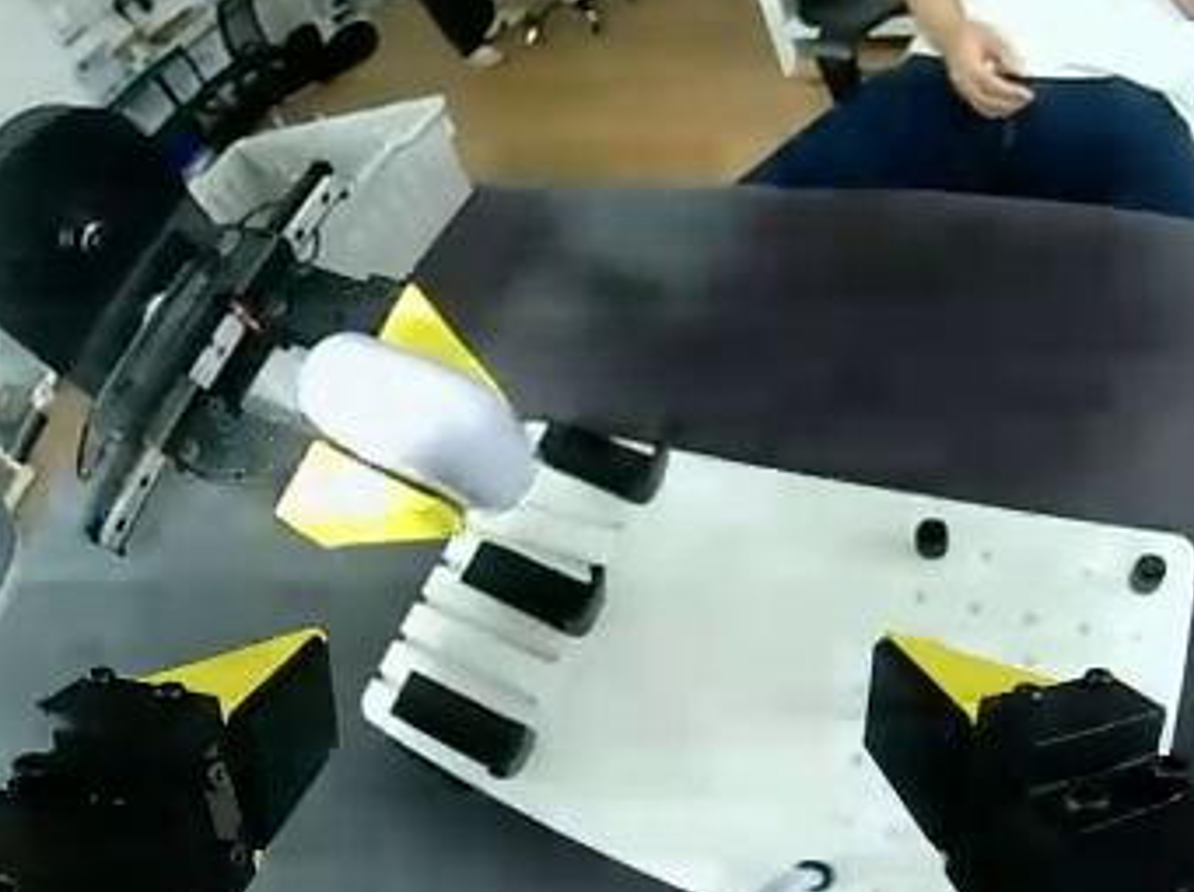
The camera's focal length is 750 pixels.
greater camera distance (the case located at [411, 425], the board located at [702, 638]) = board
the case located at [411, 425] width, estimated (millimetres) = 25
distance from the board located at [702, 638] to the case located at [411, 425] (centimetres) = 15
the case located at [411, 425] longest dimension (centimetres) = 6
